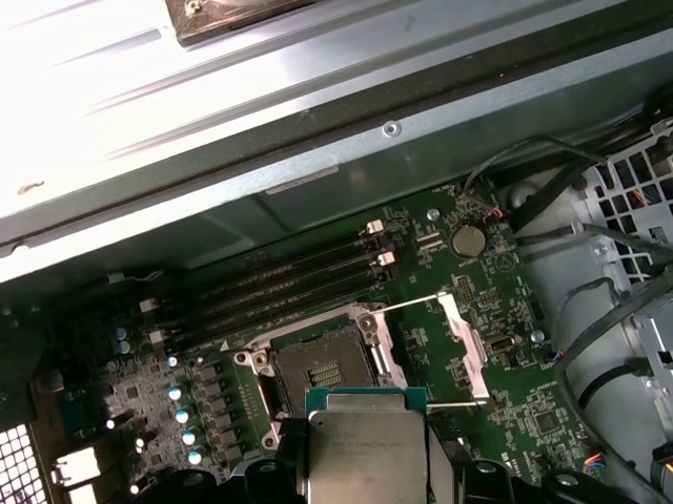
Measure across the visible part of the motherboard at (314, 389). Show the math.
Real size ≈ 27.7 cm
Edges: (127, 449), (544, 316)
Apparent size = √((544 − 127)² + (449 − 316)²) = 438 px
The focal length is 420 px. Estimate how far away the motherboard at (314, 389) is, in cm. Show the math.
Depth = focal length × real size / apparent size = 420 × 27.7 / 438 = 26.6 cm
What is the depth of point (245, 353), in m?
0.265
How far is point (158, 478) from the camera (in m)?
0.260
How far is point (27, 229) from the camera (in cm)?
12.2
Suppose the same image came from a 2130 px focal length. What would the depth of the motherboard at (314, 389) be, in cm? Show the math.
Depth = focal length × real size / apparent size = 2130 × 27.7 / 438 = 134.7 cm
